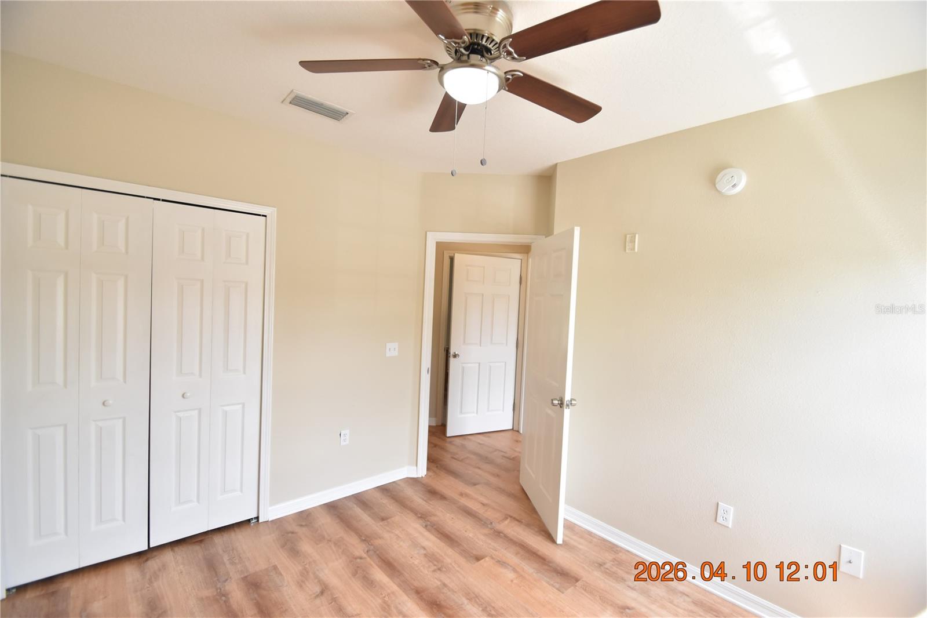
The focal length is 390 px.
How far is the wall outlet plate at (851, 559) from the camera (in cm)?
177.9
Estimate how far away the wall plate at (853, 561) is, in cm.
177.9
